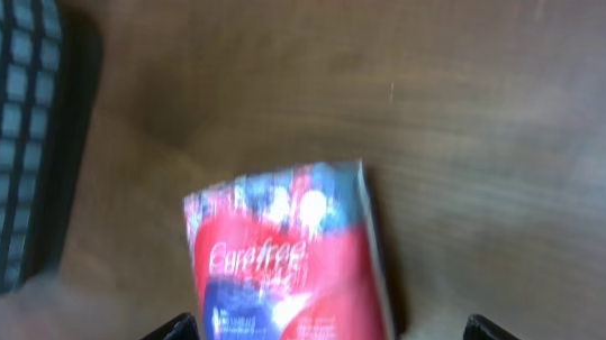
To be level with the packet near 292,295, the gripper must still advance 0.094m.
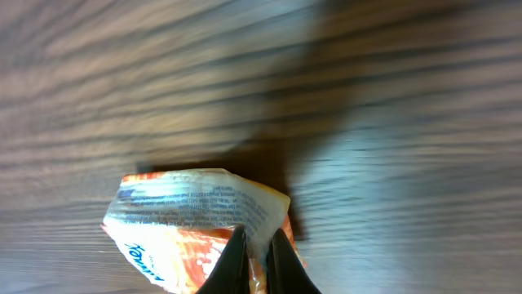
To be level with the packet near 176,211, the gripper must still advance 0.008m.
